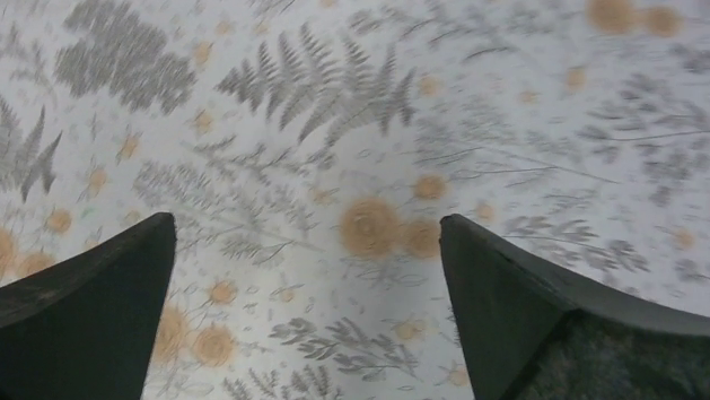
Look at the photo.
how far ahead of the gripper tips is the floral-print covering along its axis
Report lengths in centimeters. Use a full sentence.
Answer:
The fingertips would draw level with the floral-print covering after a forward move of 23.1 cm.
